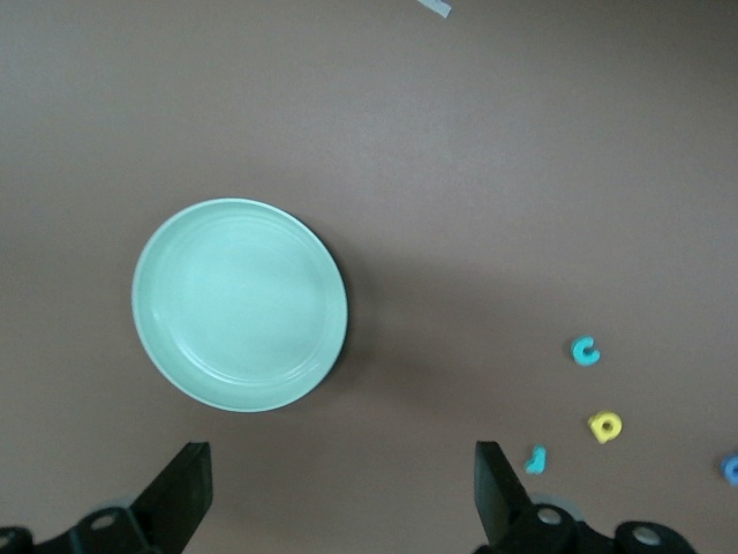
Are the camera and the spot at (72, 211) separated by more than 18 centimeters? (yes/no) Yes
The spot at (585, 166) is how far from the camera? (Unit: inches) About 15 inches
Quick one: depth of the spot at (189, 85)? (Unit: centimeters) About 40 centimeters
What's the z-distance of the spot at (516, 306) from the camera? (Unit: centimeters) About 41 centimeters
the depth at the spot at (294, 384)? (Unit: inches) About 17 inches
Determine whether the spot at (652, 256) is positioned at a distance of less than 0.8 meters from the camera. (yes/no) Yes
